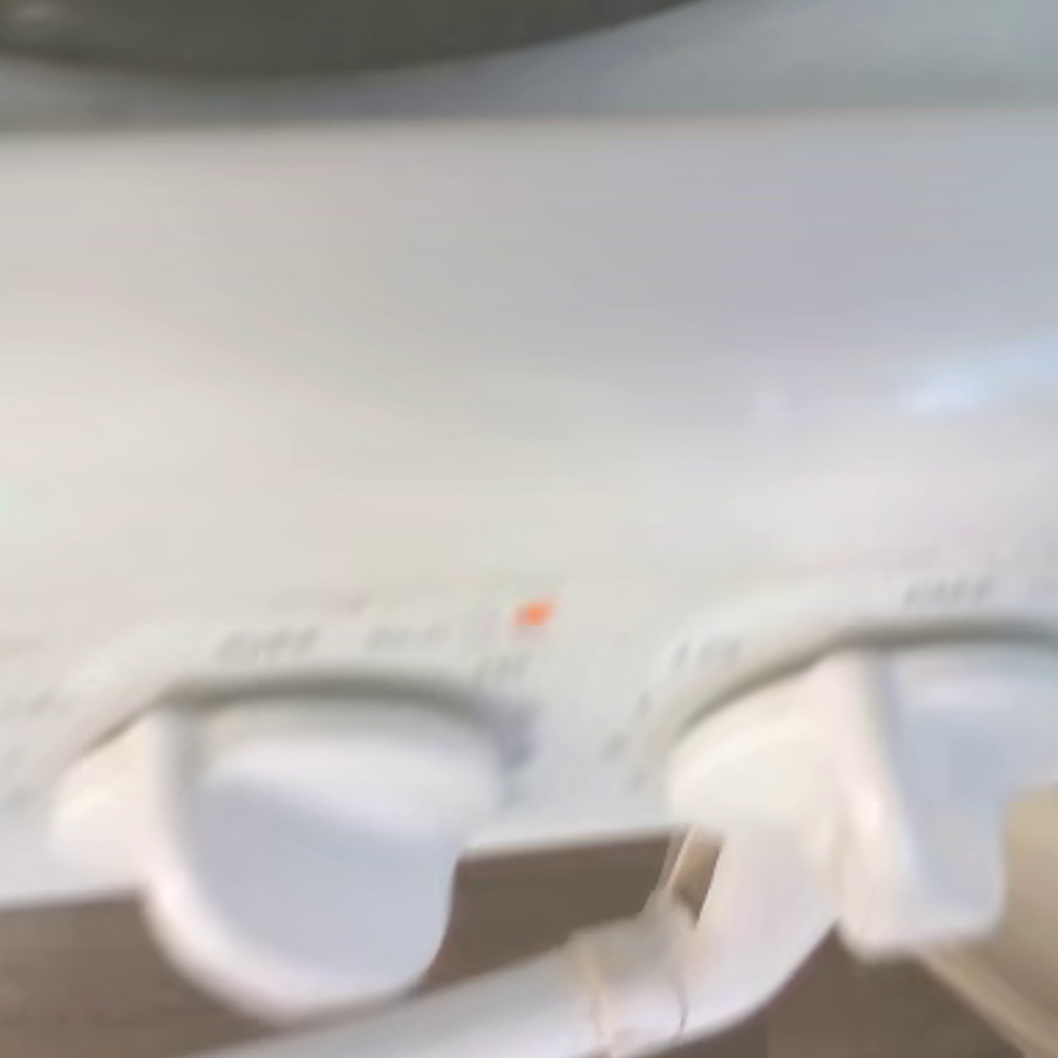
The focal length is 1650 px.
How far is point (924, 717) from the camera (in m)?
0.175
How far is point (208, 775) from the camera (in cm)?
16.3
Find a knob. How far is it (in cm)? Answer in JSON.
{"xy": [290, 830], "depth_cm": 17.1}
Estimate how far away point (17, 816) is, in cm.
19.4
